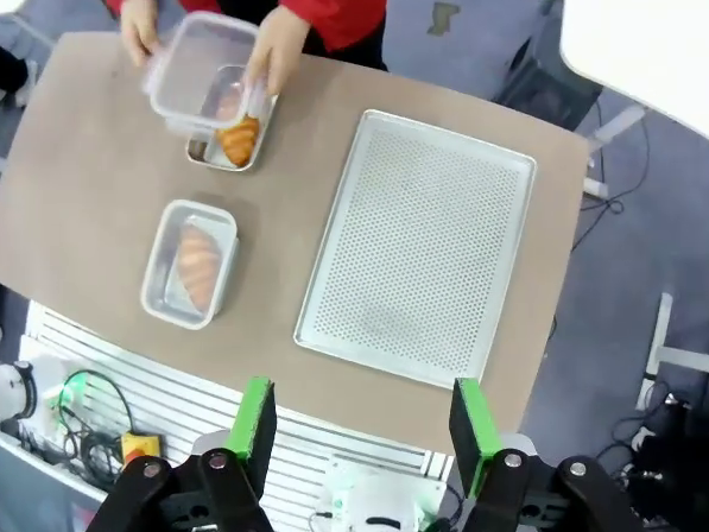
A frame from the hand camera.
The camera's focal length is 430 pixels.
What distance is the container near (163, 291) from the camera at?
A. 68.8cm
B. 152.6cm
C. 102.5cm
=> A
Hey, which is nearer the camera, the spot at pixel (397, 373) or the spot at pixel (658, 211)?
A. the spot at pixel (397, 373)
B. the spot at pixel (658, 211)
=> A
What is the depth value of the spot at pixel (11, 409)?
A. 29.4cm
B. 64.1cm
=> B
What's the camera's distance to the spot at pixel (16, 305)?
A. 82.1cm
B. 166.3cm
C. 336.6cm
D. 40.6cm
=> B
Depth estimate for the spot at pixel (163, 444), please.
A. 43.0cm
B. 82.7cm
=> B
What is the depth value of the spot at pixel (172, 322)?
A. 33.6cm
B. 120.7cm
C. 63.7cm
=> C
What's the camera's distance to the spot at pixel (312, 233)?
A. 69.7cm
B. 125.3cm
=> A
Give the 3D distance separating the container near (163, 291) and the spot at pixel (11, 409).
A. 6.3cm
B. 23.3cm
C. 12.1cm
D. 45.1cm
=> D
